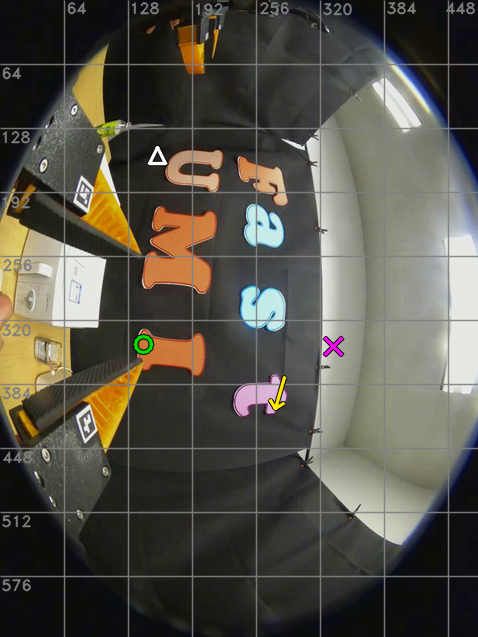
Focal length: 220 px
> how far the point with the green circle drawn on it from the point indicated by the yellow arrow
660 millimetres
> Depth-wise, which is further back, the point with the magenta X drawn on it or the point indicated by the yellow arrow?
the point with the magenta X drawn on it
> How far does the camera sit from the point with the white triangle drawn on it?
696 millimetres
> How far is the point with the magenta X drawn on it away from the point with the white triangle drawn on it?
2014 millimetres
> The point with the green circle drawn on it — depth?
674 millimetres
